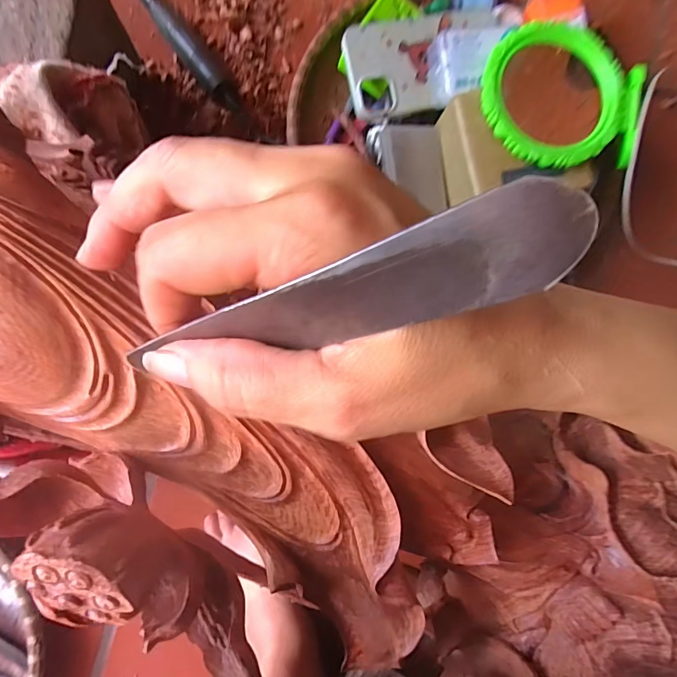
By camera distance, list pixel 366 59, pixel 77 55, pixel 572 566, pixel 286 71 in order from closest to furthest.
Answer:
pixel 572 566, pixel 77 55, pixel 366 59, pixel 286 71

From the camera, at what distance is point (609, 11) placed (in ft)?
1.598

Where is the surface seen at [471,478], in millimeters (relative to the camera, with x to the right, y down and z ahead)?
(63, 67, 207)

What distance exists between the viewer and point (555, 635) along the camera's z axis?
0.239 metres

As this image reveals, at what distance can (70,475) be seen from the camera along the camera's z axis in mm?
161

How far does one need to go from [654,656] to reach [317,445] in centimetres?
21.2

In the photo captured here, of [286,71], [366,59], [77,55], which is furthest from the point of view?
[286,71]

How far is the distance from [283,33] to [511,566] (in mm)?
515

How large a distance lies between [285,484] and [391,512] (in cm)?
5.1

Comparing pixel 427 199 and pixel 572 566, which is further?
pixel 427 199

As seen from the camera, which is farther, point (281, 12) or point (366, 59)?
point (281, 12)

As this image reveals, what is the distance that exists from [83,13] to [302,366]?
0.369 meters

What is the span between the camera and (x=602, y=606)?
22.3 cm

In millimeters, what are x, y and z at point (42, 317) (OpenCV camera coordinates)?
(-104, -7, 153)

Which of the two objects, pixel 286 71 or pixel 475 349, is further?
pixel 286 71

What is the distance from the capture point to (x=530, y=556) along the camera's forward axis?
0.236 m

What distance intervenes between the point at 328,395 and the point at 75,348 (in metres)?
0.107

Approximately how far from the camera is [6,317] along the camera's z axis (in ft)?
0.485

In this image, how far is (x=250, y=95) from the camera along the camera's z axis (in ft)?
1.433

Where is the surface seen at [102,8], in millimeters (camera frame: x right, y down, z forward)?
(-182, -253, 345)

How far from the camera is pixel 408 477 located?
0.711 feet

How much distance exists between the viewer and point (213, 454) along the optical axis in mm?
191

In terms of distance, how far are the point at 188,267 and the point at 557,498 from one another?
0.253m
